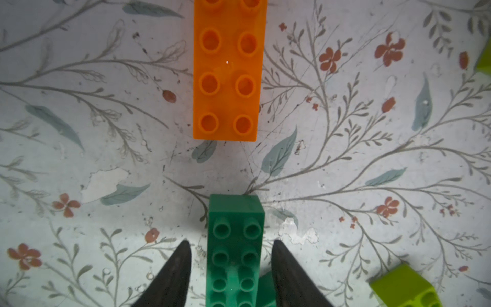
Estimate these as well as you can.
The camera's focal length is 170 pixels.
gap fingertips the dark green brick at (235, 252): 0.2 cm
